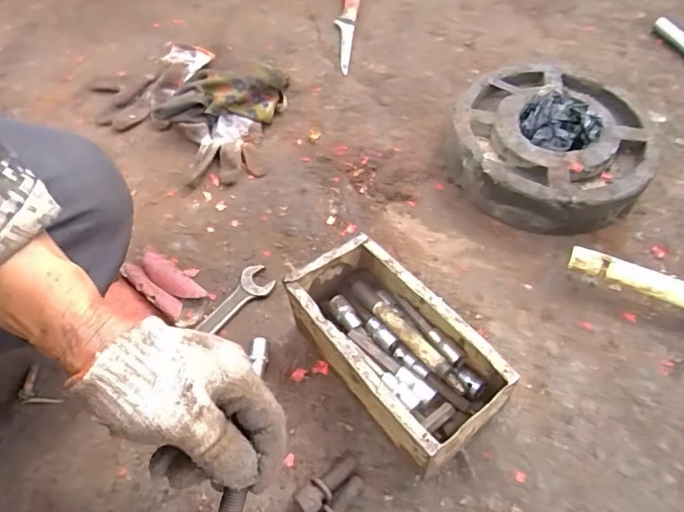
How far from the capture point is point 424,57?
77.4 centimetres

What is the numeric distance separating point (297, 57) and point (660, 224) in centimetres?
57.1

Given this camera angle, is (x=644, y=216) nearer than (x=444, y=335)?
No

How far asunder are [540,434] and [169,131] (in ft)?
1.974

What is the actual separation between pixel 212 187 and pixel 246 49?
29.7cm

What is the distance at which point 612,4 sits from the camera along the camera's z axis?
2.753 ft

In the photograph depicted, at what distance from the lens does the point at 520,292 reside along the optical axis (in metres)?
0.543

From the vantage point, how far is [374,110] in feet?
2.370

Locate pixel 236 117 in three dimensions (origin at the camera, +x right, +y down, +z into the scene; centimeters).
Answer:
(-14.9, -19.4, 69.5)

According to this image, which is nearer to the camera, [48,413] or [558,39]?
[48,413]

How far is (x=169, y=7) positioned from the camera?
0.891 m

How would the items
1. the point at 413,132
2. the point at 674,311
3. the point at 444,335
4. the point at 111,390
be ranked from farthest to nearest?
the point at 413,132 > the point at 674,311 > the point at 444,335 > the point at 111,390

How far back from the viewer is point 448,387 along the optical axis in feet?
1.478

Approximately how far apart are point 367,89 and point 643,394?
1.754 feet

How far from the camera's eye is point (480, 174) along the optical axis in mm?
572

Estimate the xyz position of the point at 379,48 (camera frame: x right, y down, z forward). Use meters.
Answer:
(0.061, -0.334, 0.793)

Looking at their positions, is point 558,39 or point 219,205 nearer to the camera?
point 219,205

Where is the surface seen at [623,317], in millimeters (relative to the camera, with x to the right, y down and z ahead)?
(297, 65, 521)

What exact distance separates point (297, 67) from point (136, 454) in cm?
59.3

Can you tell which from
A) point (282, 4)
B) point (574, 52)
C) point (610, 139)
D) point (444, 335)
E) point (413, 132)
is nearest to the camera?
point (444, 335)

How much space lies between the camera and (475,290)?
54.7 cm

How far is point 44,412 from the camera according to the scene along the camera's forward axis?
0.487m

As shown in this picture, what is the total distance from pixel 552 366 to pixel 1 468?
53.6 cm
